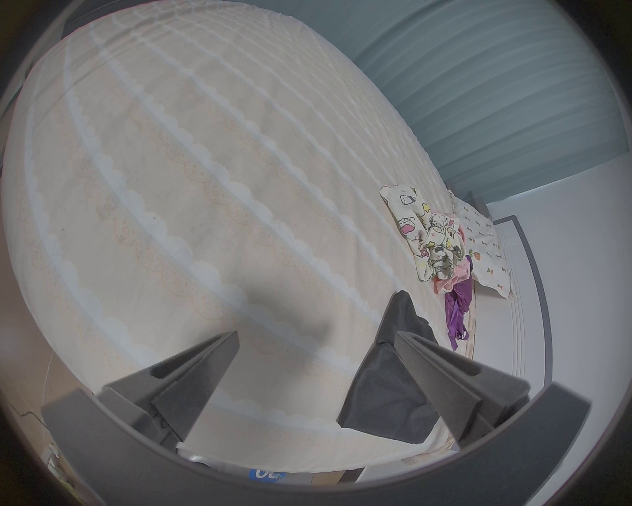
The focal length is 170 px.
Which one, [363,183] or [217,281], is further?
[363,183]

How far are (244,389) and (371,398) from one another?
0.161 metres

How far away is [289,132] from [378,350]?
1.051 ft

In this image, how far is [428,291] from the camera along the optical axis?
0.362 meters

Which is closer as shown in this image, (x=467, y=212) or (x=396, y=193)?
(x=396, y=193)

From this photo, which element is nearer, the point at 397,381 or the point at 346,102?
the point at 397,381

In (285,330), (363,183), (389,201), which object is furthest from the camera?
(389,201)

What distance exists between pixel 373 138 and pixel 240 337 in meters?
0.487

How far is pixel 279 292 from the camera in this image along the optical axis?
153 millimetres

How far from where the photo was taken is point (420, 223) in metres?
0.315

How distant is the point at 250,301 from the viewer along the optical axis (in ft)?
0.442

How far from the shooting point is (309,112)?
244 millimetres

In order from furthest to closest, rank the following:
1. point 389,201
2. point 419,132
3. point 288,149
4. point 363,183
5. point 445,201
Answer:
point 419,132 > point 445,201 > point 389,201 > point 363,183 > point 288,149

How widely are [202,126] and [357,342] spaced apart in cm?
30.7

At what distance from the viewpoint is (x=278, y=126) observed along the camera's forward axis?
0.196 m

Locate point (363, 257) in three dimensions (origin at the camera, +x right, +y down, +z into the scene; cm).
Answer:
(6.7, 0.6, 23.4)

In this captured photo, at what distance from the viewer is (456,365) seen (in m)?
0.046

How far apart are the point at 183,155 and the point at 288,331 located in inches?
7.57

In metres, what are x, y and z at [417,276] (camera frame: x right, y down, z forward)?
(0.220, 0.050, 0.335)

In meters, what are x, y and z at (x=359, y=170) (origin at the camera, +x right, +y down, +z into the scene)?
(0.079, -0.149, 0.286)

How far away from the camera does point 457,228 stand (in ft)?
1.351

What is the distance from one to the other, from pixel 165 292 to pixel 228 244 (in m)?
0.063

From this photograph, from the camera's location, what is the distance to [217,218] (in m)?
0.133
